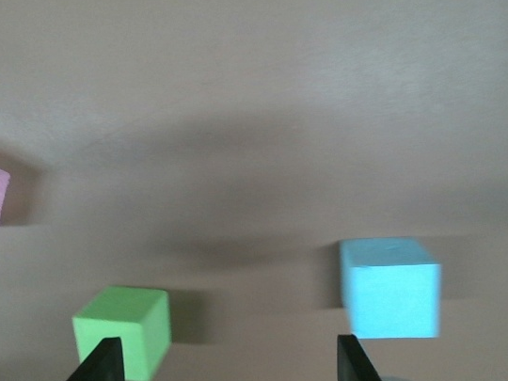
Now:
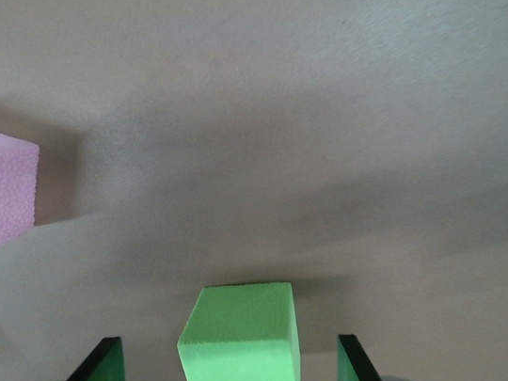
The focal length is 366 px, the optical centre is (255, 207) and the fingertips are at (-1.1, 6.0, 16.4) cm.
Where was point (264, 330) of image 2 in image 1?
[130, 316]
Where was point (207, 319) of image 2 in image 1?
[99, 305]
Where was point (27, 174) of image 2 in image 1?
out of view
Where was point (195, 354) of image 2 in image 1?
[83, 325]
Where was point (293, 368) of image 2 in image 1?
[143, 344]
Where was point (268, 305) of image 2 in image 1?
[142, 302]
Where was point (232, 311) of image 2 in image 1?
[118, 303]
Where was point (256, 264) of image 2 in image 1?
[145, 275]
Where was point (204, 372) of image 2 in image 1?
[87, 337]
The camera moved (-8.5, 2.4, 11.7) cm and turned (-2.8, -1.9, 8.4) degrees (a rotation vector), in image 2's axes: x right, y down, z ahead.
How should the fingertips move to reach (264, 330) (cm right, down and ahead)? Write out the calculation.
Match in image 1: (130, 316)
Lens distortion: small
Without the rotation = (130, 316) rotated by (2.8, 1.9, -8.4) degrees = (161, 312)
Disparity in x = 161 - 264 = -103 px
Pixels from centre = 161 - 255 = -94 px
Depth = (focal length × move right - pixels from centre × move ahead) / disparity = (366 × (-8.5) - (-94) × 11.7) / (-103) = (-3111 - (-1099.8)) / (-103) = -2011.2 / (-103) = 19.5 cm
Right of the camera = (x - centre x) × depth / focal length = (264 - 255) × 19.5 / 366 = 0.5 cm
Down from the camera = (y - centre y) × depth / focal length = (330 - 207) × 19.5 / 366 = 6.6 cm
Offset = (right, down, depth) - fingertips = (0.5, 6.6, 19.5) - (-1.1, 6.0, 16.4) = (1.6, 0.6, 3.1) cm
Between the fingers? no
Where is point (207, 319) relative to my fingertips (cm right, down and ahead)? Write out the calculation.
Match in image 1: (99, 305)
Lens distortion: small
Without the rotation = (99, 305) rotated by (2.8, 1.9, -8.4) degrees = (129, 305)
Disparity in x = 129 - 207 = -78 px
Pixels from centre = 129 - 255 = -126 px
Depth = (focal length × move right - pixels from centre × move ahead) / disparity = (366 × (-8.5) - (-126) × 11.7) / (-78) = (-3111 - (-1474.2)) / (-78) = -1636.8 / (-78) = 21.0 cm
Right of the camera = (x - centre x) × depth / focal length = (207 - 255) × 21.0 / 366 = -2.8 cm
Down from the camera = (y - centre y) × depth / focal length = (319 - 207) × 21.0 / 366 = 6.4 cm
Offset = (right, down, depth) - fingertips = (-2.8, 6.4, 21.0) - (-1.1, 6.0, 16.4) = (-1.7, 0.4, 4.6) cm
Between the fingers? no
